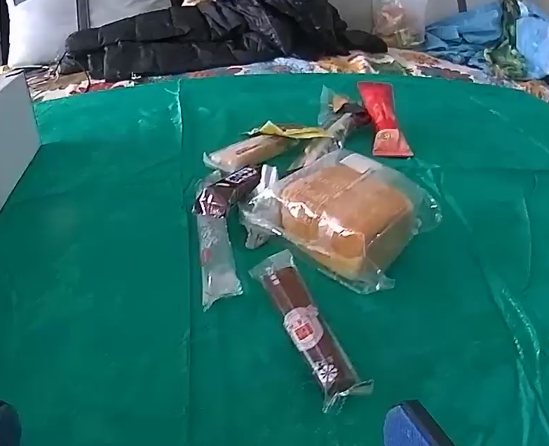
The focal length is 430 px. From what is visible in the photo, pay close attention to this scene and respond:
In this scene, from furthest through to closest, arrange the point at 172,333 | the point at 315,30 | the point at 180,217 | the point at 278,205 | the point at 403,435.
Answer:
the point at 315,30, the point at 180,217, the point at 278,205, the point at 172,333, the point at 403,435

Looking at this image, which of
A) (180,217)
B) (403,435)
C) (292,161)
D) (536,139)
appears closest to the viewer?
(403,435)

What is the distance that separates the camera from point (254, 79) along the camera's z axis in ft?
2.177

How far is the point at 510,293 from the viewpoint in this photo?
11.19 inches

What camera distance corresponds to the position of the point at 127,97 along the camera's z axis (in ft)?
1.988

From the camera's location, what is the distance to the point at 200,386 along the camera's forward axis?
0.215m

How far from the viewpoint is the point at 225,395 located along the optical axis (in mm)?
211

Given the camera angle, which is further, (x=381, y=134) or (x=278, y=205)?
(x=381, y=134)

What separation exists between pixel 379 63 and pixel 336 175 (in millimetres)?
929

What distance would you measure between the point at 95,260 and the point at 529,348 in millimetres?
312

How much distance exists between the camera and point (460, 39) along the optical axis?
1369 millimetres

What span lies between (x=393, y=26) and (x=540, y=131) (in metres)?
0.894

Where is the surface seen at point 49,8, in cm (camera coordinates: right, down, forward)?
(-67.2, -71.7, 112.4)

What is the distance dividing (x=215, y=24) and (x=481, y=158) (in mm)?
858

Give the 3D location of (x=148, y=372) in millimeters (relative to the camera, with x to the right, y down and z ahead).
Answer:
(-68, 82, 220)

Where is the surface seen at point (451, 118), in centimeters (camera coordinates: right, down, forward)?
(25.2, -15.0, 56.5)

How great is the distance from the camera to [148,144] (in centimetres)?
46.6

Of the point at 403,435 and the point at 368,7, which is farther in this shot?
the point at 368,7

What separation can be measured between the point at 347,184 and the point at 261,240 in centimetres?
7.5

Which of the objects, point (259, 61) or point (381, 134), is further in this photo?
point (259, 61)

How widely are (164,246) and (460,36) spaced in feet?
4.903

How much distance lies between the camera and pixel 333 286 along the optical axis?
0.931 ft

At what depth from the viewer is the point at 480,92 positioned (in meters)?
0.711
